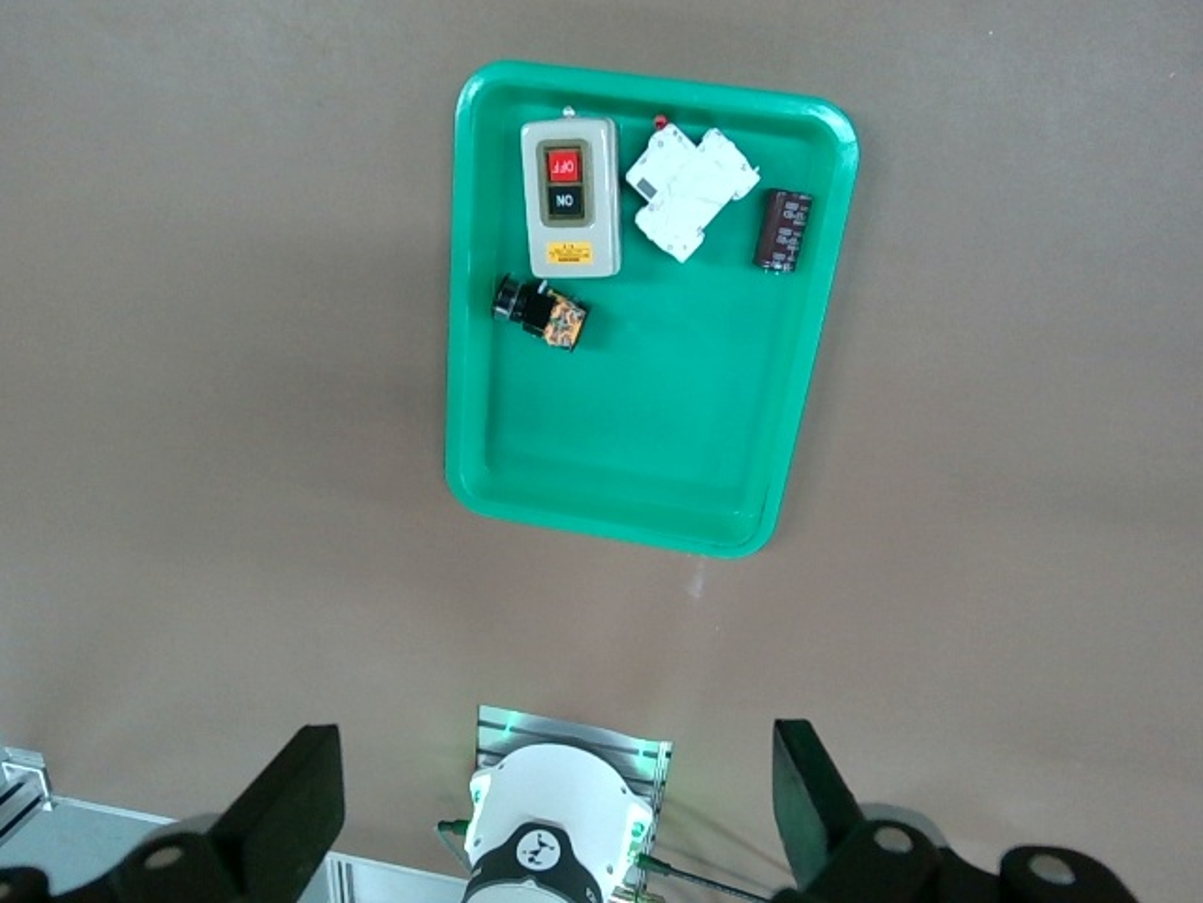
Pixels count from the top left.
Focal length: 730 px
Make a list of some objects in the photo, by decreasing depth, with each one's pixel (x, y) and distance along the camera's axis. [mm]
- green plastic tray: [675, 418], 571 mm
- black cylindrical capacitor: [786, 213], 474 mm
- white circuit breaker: [685, 185], 471 mm

